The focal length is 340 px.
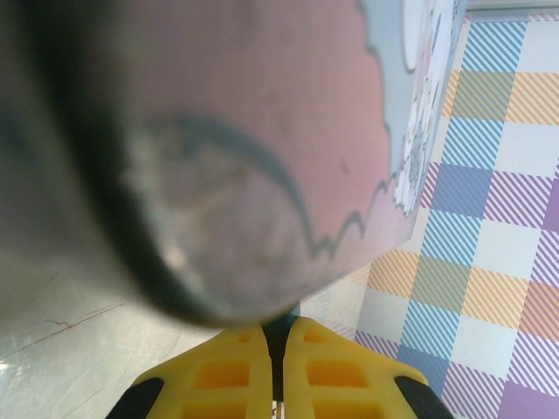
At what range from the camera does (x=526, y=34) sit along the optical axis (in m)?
0.60

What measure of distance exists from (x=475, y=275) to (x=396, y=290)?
0.463 feet

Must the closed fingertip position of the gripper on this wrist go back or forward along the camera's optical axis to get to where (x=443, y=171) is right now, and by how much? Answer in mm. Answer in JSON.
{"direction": "forward", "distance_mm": 551}

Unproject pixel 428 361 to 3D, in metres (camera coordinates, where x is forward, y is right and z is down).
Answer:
(0.634, 0.287, 0.282)

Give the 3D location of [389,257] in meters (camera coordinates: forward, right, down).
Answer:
(0.672, 0.225, 0.091)

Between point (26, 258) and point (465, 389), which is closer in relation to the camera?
point (26, 258)

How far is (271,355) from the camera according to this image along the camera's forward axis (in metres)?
0.07

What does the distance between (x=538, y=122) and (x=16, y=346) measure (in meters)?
0.75

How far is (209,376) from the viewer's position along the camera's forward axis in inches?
2.73

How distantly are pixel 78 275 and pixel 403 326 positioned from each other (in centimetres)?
67.0

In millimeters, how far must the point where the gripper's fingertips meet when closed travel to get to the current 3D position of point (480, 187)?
649

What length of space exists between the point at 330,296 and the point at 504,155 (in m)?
0.46

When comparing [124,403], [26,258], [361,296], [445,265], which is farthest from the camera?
[445,265]

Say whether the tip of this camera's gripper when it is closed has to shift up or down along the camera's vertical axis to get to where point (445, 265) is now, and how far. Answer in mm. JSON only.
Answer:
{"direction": "down", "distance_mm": 67}

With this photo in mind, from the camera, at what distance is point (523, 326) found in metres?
0.58

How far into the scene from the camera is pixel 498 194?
60.5cm

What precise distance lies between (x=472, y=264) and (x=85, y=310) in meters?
0.67

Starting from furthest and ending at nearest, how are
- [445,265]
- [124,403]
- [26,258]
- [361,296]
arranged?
[445,265] > [361,296] > [26,258] > [124,403]

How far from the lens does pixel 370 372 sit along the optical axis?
6.4 cm

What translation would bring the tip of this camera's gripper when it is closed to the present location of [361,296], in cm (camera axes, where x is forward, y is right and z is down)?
(48.5, 14.5, 10.9)

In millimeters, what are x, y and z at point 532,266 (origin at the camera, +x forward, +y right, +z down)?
(578, 439, 96)

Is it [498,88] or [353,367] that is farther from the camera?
[498,88]

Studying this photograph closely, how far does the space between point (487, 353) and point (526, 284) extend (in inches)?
5.42

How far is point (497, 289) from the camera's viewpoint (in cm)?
59.7

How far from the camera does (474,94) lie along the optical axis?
2.066 ft

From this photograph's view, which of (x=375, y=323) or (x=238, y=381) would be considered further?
(x=375, y=323)

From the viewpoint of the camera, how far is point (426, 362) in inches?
25.01
